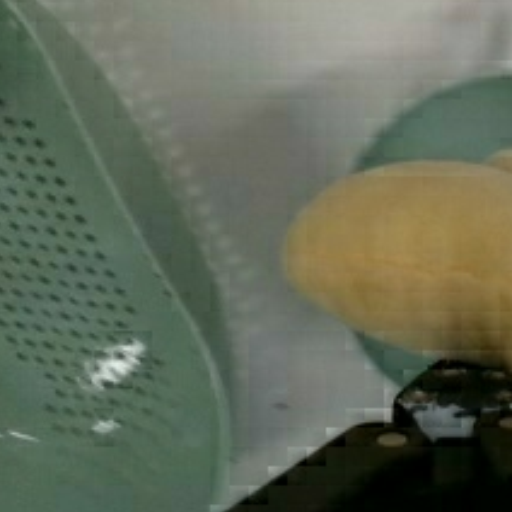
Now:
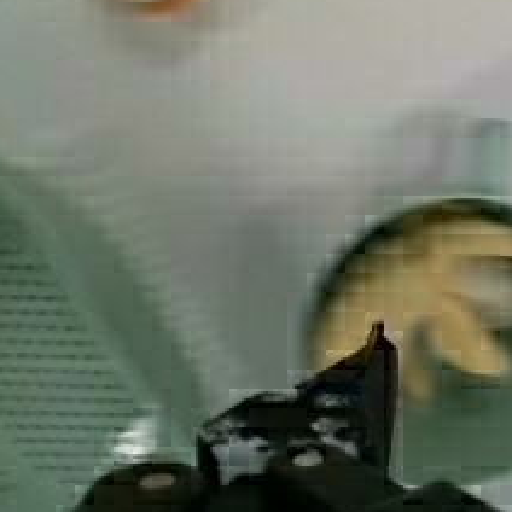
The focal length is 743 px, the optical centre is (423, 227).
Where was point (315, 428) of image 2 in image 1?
on the gripper
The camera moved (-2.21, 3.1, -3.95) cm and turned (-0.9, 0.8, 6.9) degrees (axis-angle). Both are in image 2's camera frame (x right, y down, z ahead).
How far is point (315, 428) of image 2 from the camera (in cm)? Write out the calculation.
Match in image 1: it moves with the camera, so can't triangulate
Estimated depth ~ 11.1 cm
